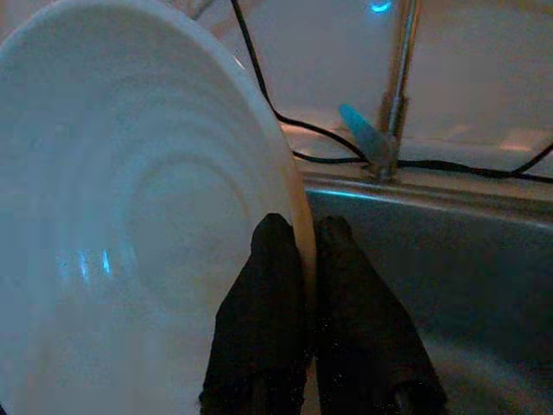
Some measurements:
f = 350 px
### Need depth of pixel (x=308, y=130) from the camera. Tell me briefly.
It's about 17.2 in away.

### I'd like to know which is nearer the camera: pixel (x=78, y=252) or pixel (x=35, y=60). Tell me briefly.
Pixel (x=35, y=60) is closer to the camera.

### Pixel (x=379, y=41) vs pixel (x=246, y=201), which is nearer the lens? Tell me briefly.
Pixel (x=246, y=201) sits closer.

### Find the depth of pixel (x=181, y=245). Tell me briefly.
5.7 in.

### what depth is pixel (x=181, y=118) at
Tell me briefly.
That's 5.0 in.

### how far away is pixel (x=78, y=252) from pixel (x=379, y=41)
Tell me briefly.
Around 13.7 in.

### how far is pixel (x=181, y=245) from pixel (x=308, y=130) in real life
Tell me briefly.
Straight line: 12.6 in.

